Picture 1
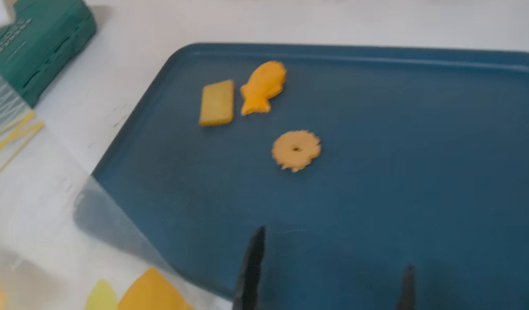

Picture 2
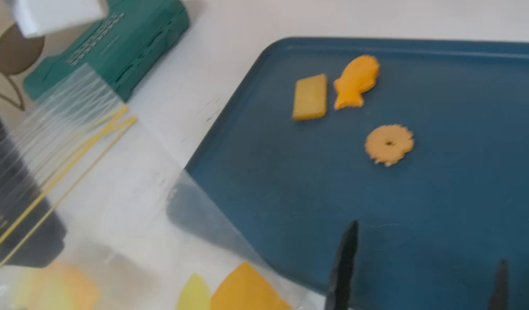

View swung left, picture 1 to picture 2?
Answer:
Yes
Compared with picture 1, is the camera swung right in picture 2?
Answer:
No
